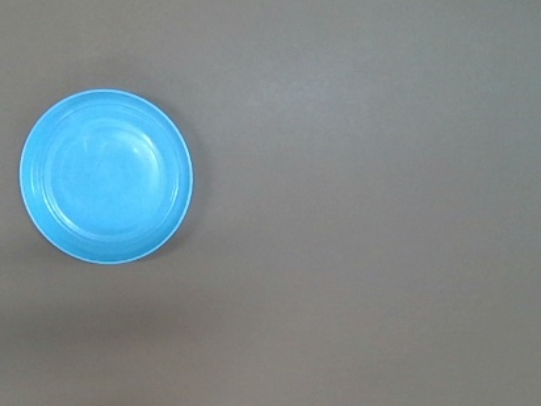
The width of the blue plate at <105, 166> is 19.7 centimetres.
